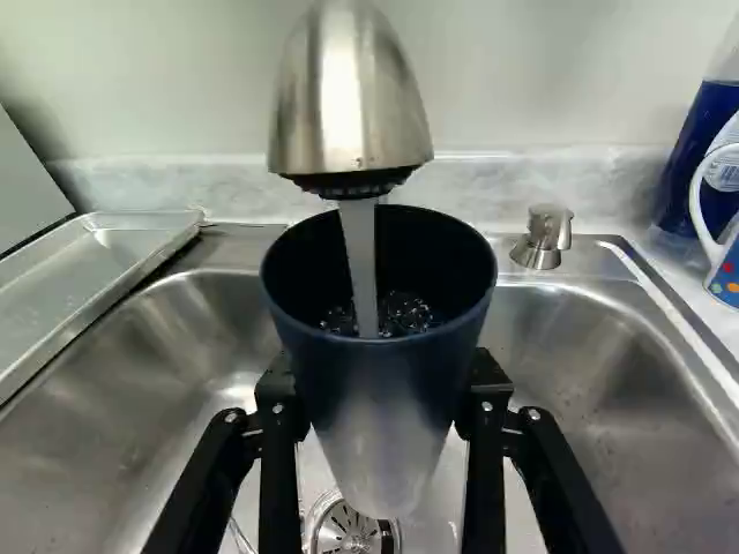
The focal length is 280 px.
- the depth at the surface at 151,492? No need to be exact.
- It's roughly 12 in from the lens.
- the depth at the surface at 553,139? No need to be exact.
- It's roughly 13 in from the lens.
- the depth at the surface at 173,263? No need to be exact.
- It's roughly 14 in from the lens.
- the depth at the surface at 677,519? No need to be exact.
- It's roughly 8 in from the lens.
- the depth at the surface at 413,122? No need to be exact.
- It's roughly 3 in from the lens.
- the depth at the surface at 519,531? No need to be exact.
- It's roughly 12 in from the lens.
